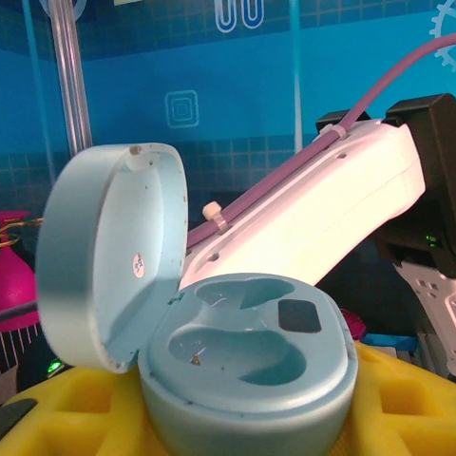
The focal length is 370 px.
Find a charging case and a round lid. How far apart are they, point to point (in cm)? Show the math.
Charging case: pixel (245, 356), depth ≈ 6.9 cm
Round lid: pixel (112, 242), depth ≈ 7.6 cm
Gap in the image plane ≈ 3.4 cm
Depth gap = 7.6 - 6.9 = 0.7 cm
Straight-line distance = sqrt(gap in the image plane^2 + depth gap^2) = sqrt(3.4^2 + 0.7^2) = 3.5 cm
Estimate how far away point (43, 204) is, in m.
0.779
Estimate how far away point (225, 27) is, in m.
0.722
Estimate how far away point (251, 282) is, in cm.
9.6
